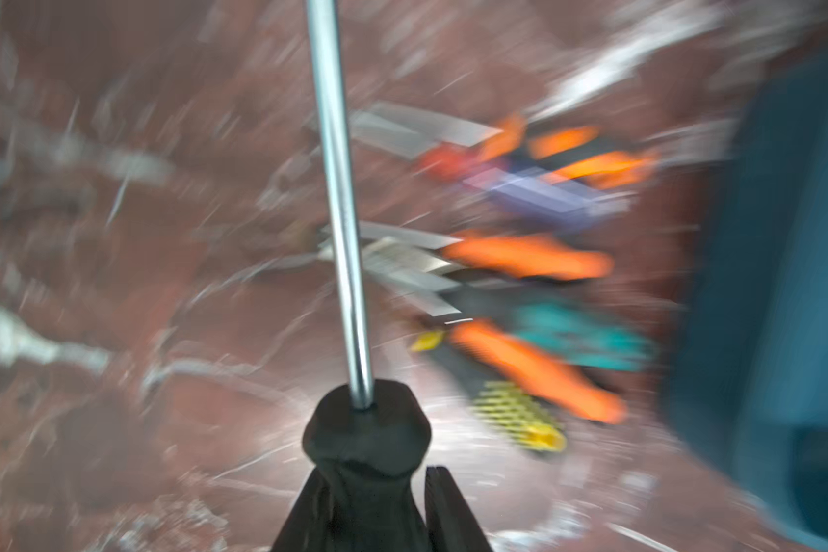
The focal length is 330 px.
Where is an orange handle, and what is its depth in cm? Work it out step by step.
Pixel: (544, 377)
Edges: (527, 392), (548, 355)
Size in pixels = √((548 - 527)² + (392 - 355)²) = 43 px
True size ≈ 2.3 cm
Distance = focal length × true size / size in pixels = 330 × 2.3 / 43 = 17.7 cm
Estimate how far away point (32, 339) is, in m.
0.181
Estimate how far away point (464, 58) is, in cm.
18.6
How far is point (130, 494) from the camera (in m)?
0.192
